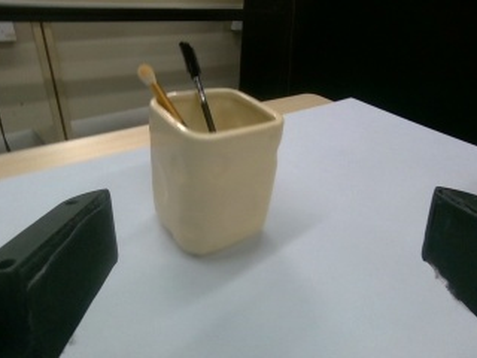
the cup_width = 0.096 metres
